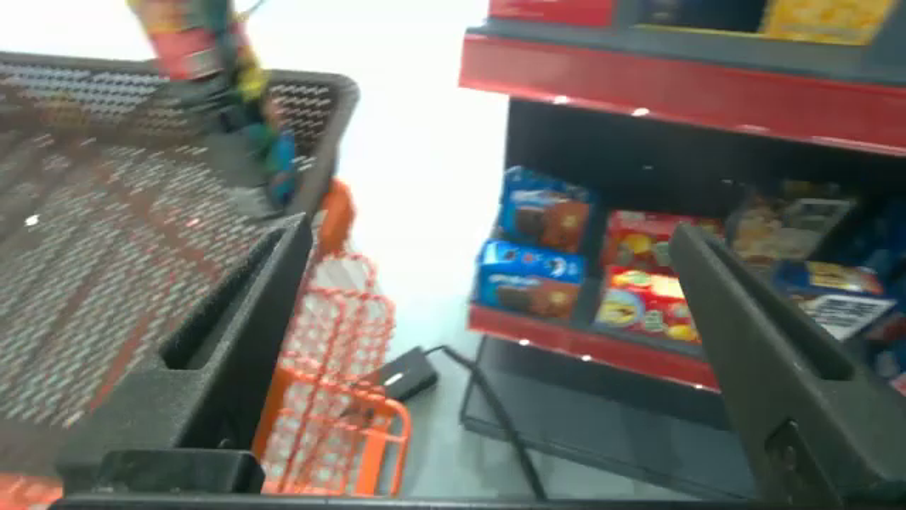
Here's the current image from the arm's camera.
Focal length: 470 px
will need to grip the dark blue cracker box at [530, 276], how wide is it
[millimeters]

126mm

